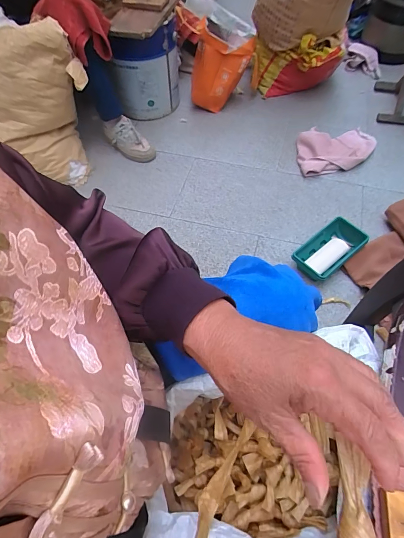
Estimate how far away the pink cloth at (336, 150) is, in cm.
119.9
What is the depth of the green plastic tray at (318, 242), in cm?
95.9
